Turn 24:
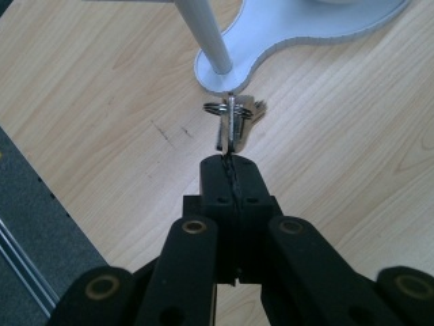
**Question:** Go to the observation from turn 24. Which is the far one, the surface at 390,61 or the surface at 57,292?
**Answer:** I'd go with the surface at 57,292.

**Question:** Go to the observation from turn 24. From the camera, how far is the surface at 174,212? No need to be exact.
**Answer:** Approximately 310 mm.

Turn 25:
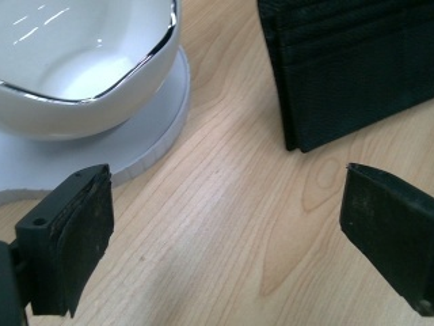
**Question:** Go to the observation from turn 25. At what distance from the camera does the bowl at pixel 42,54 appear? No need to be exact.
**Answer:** About 197 mm from the camera.

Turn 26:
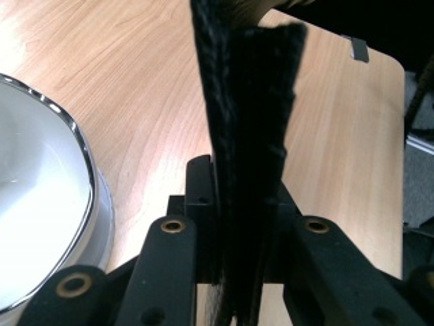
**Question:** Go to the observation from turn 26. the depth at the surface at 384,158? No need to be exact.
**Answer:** 325 mm.

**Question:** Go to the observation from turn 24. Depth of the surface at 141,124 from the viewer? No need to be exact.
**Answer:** Maybe 322 mm.

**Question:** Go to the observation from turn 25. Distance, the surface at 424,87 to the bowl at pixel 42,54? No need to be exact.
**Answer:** 272 mm

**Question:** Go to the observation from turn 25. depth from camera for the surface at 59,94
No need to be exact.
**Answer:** It's roughly 191 mm from the lens.

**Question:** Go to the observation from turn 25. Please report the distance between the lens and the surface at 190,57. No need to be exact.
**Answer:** 238 mm.

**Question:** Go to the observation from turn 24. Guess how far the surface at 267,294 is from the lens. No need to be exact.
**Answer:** About 77 mm from the camera.

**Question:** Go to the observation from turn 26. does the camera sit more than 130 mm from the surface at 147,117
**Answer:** yes

